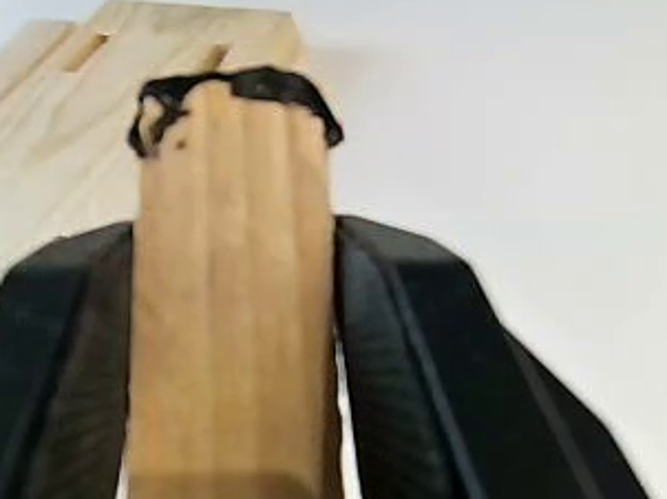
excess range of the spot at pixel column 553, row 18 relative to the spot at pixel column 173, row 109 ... 264 mm
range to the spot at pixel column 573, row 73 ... 325 mm
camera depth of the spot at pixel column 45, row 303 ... 66 mm
